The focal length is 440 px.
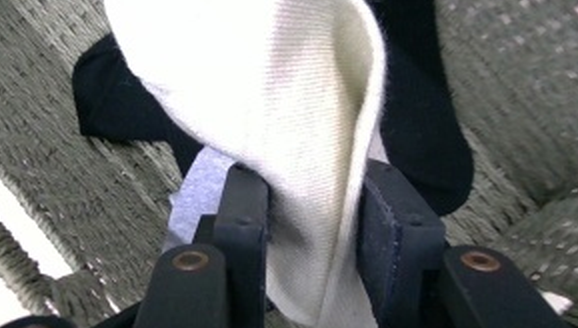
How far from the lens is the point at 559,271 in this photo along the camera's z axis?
0.206 meters

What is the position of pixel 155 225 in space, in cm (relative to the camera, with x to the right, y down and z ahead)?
(-8.8, 4.0, 28.1)

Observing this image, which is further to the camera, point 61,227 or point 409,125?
point 409,125

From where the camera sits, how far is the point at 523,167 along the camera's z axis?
277mm

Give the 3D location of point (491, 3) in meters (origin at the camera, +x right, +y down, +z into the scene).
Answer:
(0.108, -0.086, 0.236)

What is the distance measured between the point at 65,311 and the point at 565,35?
0.257m

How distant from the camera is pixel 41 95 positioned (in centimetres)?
28.3

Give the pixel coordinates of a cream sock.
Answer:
(269, 77)

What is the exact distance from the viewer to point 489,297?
0.063 meters

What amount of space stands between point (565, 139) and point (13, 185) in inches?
12.29

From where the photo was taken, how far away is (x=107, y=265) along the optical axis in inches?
9.34

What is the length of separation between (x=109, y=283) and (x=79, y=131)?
112mm

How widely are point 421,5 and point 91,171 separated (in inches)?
9.31

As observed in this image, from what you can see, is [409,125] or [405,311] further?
[409,125]

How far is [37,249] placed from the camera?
215mm

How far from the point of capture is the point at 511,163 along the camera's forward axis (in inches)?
10.91

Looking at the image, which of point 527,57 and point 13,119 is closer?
point 527,57

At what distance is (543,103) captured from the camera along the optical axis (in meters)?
0.260

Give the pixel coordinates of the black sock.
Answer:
[423, 115]
